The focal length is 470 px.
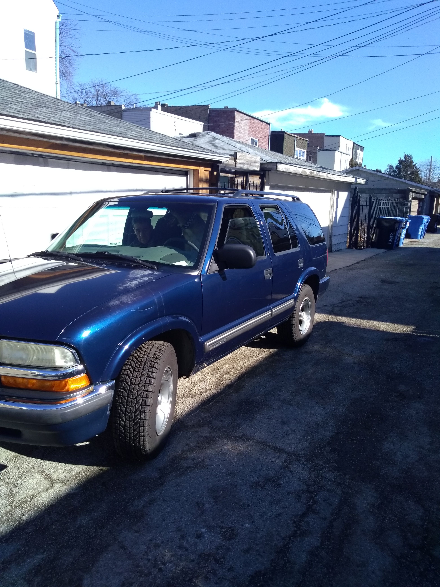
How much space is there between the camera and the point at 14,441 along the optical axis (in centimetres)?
286

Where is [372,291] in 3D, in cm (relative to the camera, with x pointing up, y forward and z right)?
(4, 1055, 342)

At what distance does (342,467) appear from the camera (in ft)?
11.4

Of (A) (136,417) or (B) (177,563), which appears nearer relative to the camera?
(B) (177,563)

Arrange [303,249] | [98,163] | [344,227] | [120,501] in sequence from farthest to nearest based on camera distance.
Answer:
[344,227] > [98,163] > [303,249] > [120,501]

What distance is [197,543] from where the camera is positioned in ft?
8.79

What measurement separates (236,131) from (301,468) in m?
33.7

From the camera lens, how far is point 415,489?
3.24 meters

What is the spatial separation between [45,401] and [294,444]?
202cm

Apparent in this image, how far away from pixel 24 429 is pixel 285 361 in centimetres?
355

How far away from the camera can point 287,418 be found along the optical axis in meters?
4.25

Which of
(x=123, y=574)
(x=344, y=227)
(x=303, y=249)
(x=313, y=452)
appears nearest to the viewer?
(x=123, y=574)

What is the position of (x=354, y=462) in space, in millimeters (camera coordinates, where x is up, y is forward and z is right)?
(-1267, 3545, 1009)

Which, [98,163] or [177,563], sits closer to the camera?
[177,563]

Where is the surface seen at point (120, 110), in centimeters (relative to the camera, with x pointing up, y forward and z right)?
(969, 2506, -530)

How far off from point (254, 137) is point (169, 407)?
35.3 meters

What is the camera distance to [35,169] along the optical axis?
6.98m

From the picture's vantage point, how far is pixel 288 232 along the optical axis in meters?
5.64

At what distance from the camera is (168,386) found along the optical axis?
3627 mm

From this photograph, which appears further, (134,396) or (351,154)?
(351,154)

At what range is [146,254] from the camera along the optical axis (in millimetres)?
4086

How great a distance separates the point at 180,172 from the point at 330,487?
7.96m

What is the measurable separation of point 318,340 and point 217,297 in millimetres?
3050
